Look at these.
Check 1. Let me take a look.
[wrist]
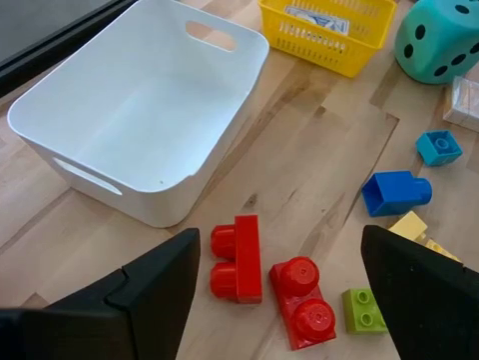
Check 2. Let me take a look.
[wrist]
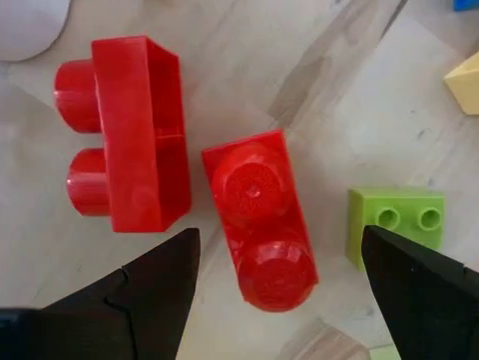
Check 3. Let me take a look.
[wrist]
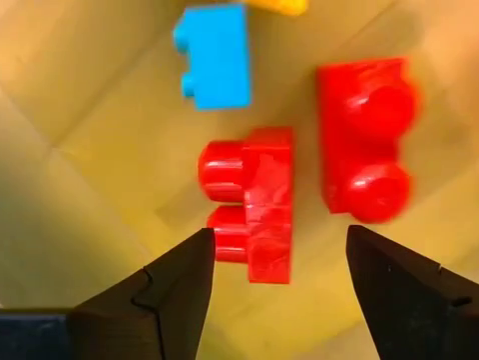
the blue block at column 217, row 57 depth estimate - 11 centimeters.
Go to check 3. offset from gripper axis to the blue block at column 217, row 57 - 2 centimeters to the left, 6 centimeters up.
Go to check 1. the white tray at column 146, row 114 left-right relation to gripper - Left.
